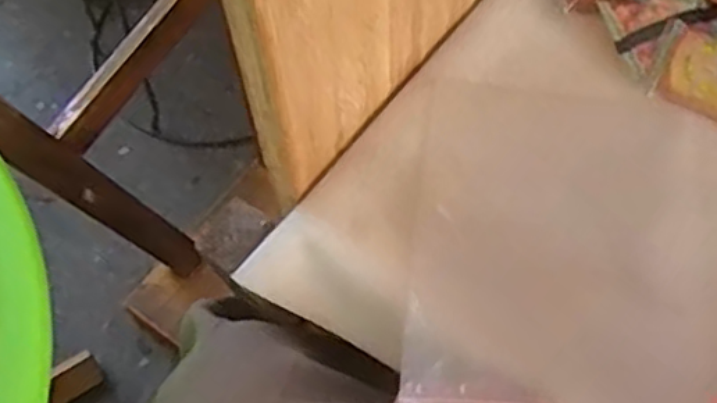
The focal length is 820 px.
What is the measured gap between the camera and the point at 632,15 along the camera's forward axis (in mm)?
468

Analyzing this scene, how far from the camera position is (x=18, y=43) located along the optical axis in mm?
1089

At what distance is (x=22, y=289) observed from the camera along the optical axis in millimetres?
401

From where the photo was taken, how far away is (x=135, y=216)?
0.787 meters

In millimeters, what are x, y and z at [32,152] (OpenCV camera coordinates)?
(-259, -39, 658)

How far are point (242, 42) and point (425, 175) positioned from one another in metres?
0.134

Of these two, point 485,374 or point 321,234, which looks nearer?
point 485,374

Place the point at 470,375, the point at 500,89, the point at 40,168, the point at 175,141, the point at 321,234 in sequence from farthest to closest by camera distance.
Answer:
the point at 175,141 → the point at 40,168 → the point at 500,89 → the point at 321,234 → the point at 470,375

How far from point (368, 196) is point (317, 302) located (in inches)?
2.37

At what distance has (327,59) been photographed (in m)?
0.382

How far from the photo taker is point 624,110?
45.4cm

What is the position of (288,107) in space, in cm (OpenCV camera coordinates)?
(-3.2, -4.3, 37.6)

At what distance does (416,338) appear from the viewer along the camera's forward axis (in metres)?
0.382

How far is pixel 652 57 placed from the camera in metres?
0.460

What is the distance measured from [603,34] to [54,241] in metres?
0.688

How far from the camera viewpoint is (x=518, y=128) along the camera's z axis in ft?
1.464

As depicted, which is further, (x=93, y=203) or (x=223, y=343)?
(x=93, y=203)

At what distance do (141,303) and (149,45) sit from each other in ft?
0.993

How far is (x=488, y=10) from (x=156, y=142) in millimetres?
618

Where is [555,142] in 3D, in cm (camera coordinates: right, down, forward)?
(10.7, -3.2, 44.4)

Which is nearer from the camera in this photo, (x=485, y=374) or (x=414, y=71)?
(x=485, y=374)

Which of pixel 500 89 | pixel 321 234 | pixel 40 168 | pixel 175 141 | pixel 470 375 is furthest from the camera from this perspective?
pixel 175 141

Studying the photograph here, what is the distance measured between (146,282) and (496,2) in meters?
0.538
